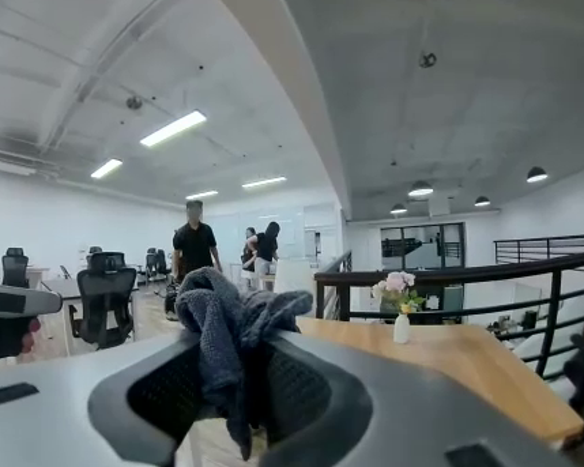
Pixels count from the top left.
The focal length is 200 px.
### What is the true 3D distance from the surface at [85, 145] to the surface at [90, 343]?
446.5 centimeters

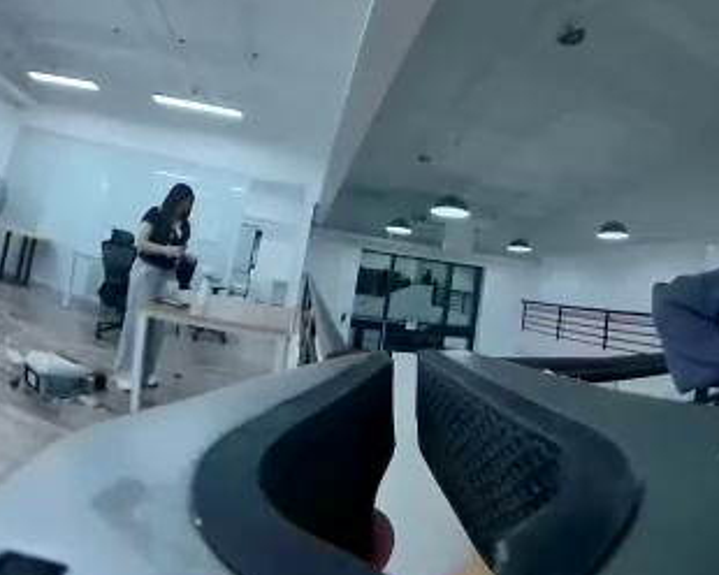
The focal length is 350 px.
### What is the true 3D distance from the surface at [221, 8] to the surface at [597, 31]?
384.6 centimeters

